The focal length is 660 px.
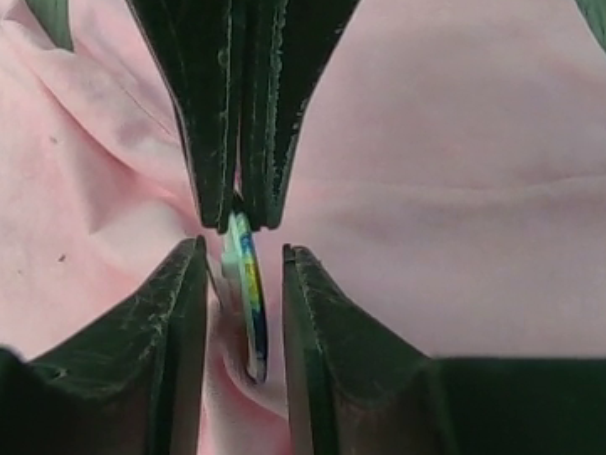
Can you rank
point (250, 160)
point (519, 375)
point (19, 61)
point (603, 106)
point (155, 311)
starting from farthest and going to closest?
point (19, 61) > point (603, 106) > point (250, 160) > point (155, 311) > point (519, 375)

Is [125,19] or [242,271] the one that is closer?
[242,271]

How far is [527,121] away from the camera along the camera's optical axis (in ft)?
0.745

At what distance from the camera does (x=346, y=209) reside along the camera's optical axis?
0.738 ft

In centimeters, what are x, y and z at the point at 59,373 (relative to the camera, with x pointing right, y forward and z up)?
(-2.8, 7.5, -1.7)

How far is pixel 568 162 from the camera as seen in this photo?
221 mm

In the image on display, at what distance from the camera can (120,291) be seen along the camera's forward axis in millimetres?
225

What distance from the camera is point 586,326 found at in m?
0.204

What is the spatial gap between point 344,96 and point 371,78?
0.012 metres

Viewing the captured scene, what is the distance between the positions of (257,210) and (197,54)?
44 mm

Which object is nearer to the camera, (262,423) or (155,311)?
(155,311)

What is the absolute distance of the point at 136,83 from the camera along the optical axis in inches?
9.62

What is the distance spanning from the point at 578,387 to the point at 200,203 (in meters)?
0.104

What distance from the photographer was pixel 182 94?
4.19 inches

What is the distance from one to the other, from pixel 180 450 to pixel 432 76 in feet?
0.579

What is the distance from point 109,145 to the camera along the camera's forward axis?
23.7 centimetres

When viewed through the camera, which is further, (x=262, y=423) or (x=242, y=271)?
(x=262, y=423)

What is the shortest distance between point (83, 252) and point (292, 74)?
150mm

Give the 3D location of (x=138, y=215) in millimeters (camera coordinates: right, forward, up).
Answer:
(-59, 231, 4)

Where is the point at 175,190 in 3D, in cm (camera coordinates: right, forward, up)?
(-4.6, 23.2, 1.3)

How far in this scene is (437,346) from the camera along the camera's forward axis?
0.682 ft

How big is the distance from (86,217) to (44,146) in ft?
0.118

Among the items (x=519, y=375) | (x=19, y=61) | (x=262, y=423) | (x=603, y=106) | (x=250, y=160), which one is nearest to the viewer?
(x=519, y=375)
